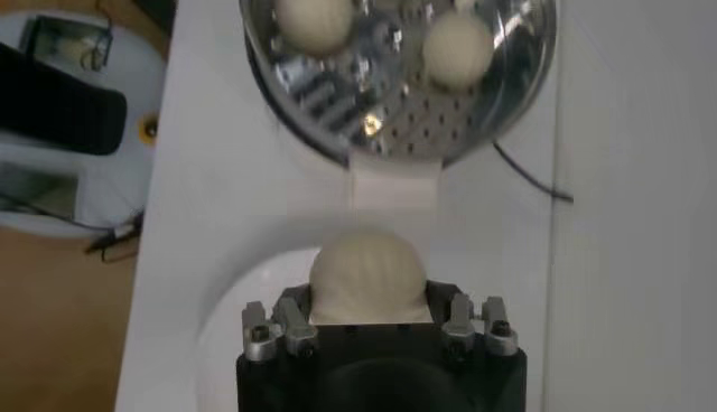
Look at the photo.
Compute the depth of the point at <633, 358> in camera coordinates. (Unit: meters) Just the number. 0.604
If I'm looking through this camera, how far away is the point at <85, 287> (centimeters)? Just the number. 108.0
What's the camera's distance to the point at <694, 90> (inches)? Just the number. 25.9
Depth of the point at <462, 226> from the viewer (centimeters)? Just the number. 56.1
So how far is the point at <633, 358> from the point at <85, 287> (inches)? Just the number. 53.2
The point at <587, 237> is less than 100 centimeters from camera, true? Yep
